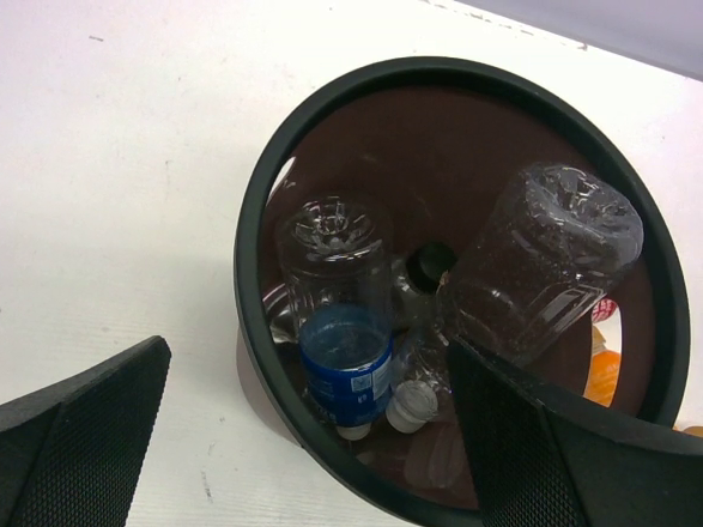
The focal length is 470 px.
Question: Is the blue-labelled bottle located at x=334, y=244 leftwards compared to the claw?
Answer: No

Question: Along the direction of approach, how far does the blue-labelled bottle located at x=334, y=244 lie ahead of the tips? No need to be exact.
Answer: 0.11 m

